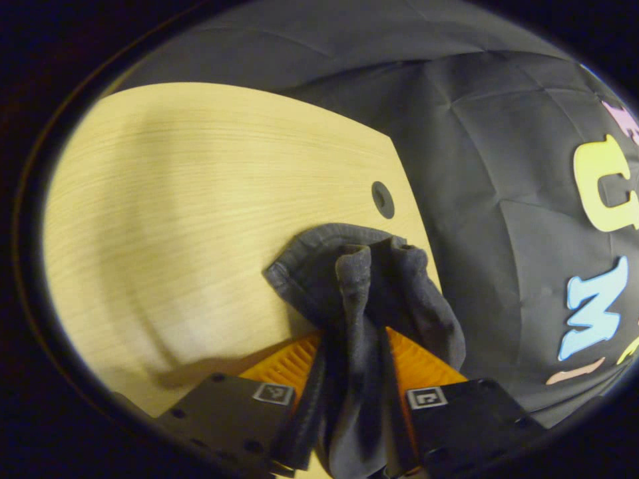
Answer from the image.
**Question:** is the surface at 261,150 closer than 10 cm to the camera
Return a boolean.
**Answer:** false

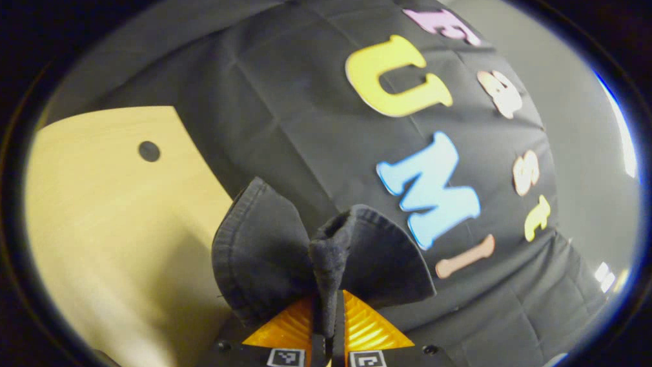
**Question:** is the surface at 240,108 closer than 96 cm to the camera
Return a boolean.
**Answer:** true

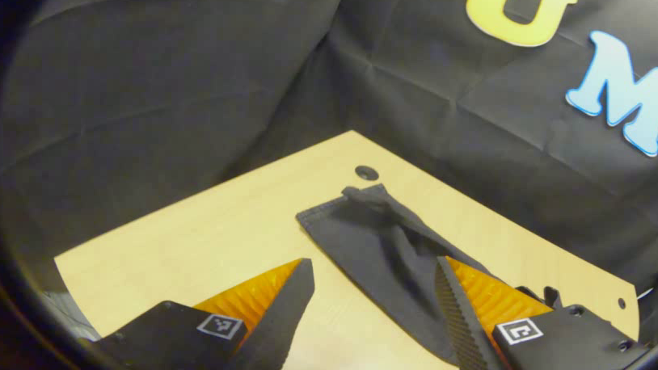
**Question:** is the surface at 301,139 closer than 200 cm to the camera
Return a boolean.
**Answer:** true

